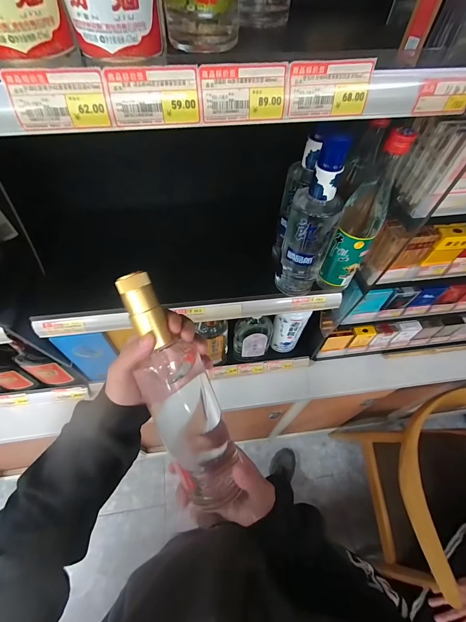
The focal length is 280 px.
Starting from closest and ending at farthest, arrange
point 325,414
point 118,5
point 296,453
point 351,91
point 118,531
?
point 118,5 → point 351,91 → point 325,414 → point 118,531 → point 296,453

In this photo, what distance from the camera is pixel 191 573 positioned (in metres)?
0.28

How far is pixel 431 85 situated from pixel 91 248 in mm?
605

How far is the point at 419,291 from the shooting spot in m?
0.58

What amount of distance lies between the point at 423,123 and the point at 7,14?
426mm

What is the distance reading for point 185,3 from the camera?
322 mm

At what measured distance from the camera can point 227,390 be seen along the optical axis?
29.32 inches

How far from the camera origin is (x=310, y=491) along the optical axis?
1.29m

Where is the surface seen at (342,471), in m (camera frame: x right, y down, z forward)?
(0.513, 0.752, 1.330)

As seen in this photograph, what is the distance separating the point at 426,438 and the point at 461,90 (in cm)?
117.6

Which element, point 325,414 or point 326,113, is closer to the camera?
point 326,113

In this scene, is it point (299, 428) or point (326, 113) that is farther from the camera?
point (299, 428)

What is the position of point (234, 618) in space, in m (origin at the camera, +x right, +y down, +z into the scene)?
(0.001, 0.260, 0.240)

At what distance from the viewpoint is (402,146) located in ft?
1.07

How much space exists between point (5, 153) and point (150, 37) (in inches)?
14.80

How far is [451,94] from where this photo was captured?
0.25m

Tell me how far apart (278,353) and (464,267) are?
1.448ft

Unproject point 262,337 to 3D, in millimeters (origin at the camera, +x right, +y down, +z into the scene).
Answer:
(71, 64, 680)

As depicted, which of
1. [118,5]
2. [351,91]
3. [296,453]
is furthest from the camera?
[296,453]

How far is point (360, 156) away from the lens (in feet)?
1.34

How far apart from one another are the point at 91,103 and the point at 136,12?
0.07 meters

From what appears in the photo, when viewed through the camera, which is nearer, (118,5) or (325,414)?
(118,5)

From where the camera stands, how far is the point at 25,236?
519 millimetres
